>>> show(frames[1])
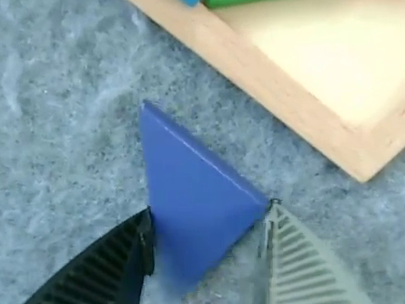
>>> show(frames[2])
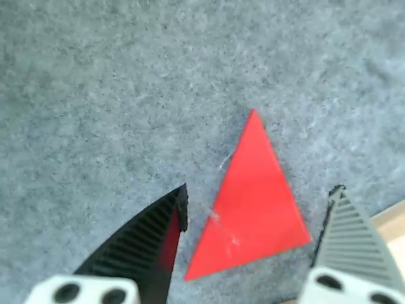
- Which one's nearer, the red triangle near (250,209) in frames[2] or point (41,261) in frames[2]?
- The red triangle near (250,209) in frames[2]
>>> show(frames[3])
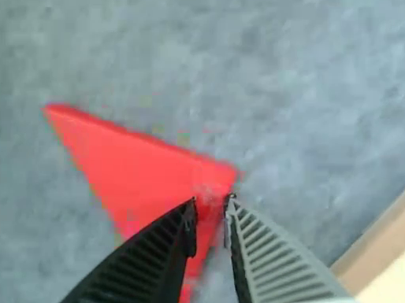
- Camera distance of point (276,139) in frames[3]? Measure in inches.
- 4.8 inches
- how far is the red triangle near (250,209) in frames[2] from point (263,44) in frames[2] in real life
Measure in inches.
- 3.0 inches
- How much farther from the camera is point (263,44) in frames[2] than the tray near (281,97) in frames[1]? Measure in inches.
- 0.8 inches
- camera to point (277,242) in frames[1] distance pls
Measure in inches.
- 4.1 inches
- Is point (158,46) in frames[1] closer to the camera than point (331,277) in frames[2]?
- No
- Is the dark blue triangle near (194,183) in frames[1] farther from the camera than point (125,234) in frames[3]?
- No
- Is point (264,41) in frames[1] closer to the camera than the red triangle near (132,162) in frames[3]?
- Yes
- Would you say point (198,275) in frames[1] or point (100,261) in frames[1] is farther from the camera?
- Point (198,275) in frames[1]
